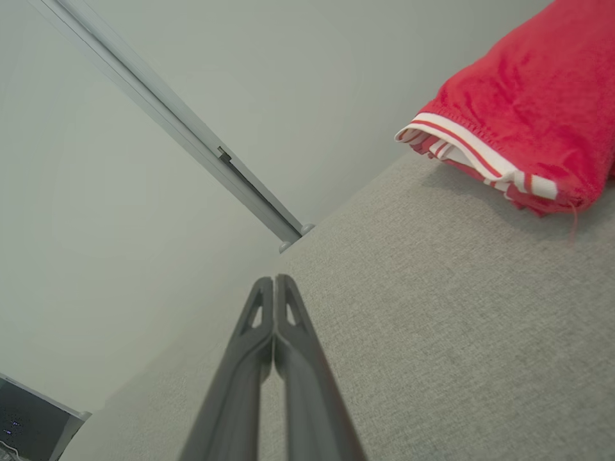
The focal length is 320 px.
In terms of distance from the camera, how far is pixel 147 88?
1.990 feet

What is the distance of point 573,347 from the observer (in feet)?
0.47

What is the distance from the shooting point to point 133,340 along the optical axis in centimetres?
85.2

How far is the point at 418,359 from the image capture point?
0.601ft

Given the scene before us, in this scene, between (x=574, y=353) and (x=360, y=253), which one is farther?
(x=360, y=253)

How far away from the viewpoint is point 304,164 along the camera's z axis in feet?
2.30

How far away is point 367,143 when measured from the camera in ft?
2.29

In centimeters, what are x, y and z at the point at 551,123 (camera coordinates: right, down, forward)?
(13.8, -6.0, 19.6)

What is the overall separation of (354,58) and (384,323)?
0.56 metres

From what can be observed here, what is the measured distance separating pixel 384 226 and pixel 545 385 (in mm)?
183

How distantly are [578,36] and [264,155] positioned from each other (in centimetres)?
54.1

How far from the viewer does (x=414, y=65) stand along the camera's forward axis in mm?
644

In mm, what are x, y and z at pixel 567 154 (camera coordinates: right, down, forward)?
(137, -40, 183)

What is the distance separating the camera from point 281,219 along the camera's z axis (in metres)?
0.76

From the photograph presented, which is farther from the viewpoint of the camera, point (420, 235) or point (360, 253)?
point (360, 253)

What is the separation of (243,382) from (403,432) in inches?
5.29

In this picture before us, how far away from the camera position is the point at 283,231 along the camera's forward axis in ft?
2.53

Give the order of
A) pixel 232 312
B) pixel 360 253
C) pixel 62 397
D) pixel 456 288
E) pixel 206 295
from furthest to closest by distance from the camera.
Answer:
1. pixel 62 397
2. pixel 206 295
3. pixel 232 312
4. pixel 360 253
5. pixel 456 288

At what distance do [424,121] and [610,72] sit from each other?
10.3cm

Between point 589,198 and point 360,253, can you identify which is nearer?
point 589,198

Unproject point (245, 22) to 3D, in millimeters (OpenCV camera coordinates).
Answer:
(-112, -372, 576)

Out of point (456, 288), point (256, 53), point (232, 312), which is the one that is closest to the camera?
point (456, 288)

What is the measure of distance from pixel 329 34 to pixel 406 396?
62.0cm
